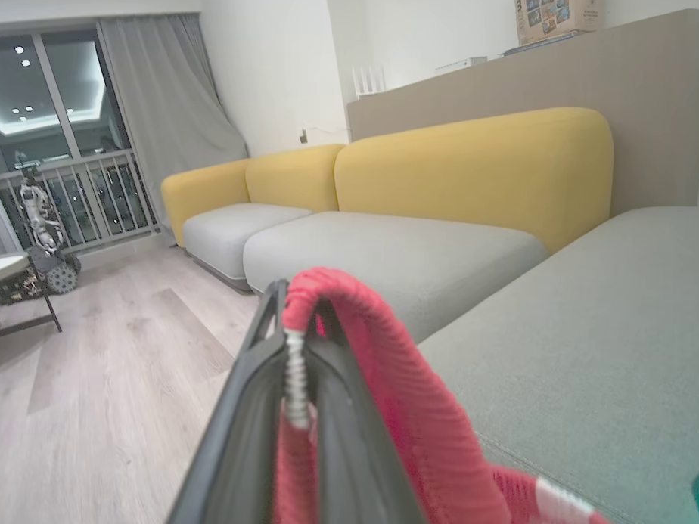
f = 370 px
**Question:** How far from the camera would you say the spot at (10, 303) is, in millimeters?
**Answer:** 2397 millimeters.

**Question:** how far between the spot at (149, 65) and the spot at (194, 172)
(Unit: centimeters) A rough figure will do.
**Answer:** 124 centimeters.

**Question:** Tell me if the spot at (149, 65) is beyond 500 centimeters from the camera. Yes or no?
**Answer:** No.

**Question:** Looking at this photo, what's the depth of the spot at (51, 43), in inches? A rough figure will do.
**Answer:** 110 inches.

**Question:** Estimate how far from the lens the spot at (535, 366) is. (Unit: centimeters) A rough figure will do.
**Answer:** 57 centimeters.

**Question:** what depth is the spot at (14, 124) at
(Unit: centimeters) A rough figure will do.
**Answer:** 274 centimeters.

